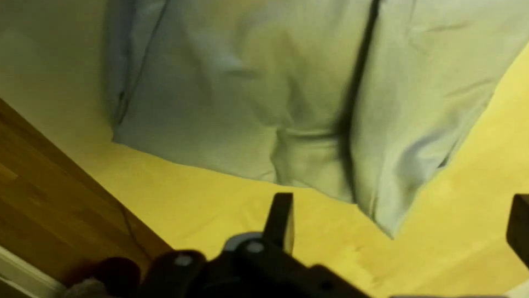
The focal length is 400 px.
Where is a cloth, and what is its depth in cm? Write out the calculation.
Pixel: (307, 77)
Opposite edges: (111, 102), (487, 102)
Span in pixels = 487 − 111 = 376 px
Physical span ≈ 28.4 cm
Depth = focal length × physical span / span in pixels = 400 × 28.4 / 376 = 30.2 cm
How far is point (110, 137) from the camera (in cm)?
29.7
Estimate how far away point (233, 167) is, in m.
0.312
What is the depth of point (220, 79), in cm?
27.8
